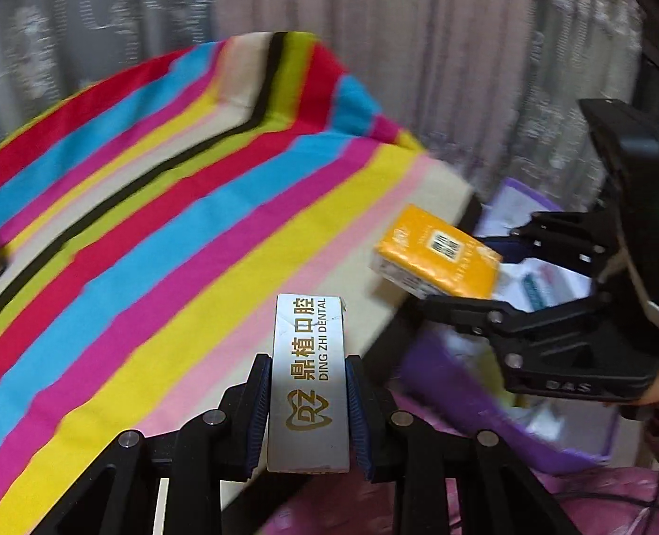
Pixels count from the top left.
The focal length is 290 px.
Give me the range from the camera to the spot at (218, 102). Roughly is fine.
=> Around 18in.
Give me the range from the camera to the spot at (350, 136). Roughly is fine.
=> Around 15in.
Give me the range from the camera to the spot at (275, 176). Roughly is fine.
=> Around 13in.
Give me the range from the camera to the spot at (200, 333). Roughly is fine.
=> Around 8in.
Give me the range from the camera to the spot at (462, 191). Roughly is fine.
=> Around 13in.
Give me the range from the camera to the spot at (466, 385). Roughly is fine.
=> Around 7in.
Please give distance of the spot at (275, 176) from the spot at (466, 385). Roughly is fine.
=> It comes to 11in.
